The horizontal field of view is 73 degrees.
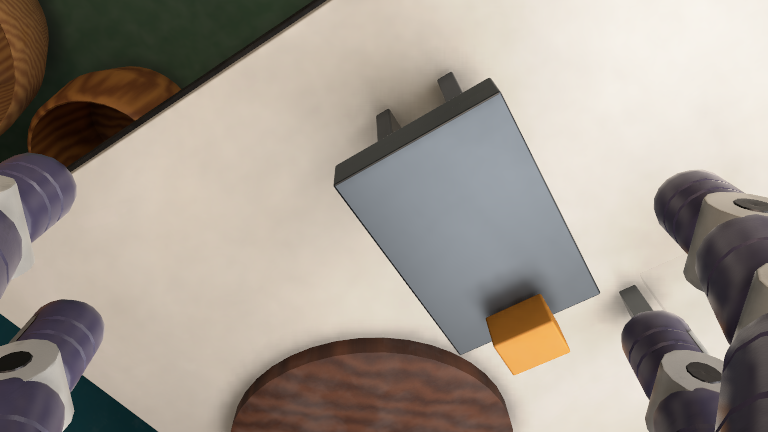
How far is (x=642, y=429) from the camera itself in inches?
33.65

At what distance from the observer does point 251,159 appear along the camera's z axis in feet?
1.909

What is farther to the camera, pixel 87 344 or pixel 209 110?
pixel 209 110

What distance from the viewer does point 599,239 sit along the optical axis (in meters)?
0.655

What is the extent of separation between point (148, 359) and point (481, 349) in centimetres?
46.9

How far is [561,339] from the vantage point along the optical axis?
40.6 centimetres

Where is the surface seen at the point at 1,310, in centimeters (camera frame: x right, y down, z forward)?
(-49.6, 12.3, 68.0)

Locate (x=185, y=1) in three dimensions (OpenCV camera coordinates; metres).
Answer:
(-0.514, -0.555, 1.356)

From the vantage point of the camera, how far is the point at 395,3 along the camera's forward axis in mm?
502

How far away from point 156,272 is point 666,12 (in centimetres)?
64.1

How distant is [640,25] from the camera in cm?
52.1

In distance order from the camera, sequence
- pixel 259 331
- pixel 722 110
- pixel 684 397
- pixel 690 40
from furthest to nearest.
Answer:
pixel 259 331 → pixel 722 110 → pixel 690 40 → pixel 684 397

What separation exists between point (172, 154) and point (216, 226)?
100mm

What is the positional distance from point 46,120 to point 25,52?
0.192m

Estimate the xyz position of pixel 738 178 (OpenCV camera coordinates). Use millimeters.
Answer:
(417, -44, 616)

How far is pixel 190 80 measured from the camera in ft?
4.800

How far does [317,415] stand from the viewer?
2.485 feet

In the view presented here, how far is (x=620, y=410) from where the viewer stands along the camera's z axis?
82.8 centimetres

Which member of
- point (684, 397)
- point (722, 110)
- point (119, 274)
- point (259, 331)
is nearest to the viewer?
point (684, 397)

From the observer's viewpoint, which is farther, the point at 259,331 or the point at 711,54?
the point at 259,331

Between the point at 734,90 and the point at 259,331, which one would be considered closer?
the point at 734,90

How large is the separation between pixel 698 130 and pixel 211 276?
599 millimetres

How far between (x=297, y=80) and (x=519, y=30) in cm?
22.8
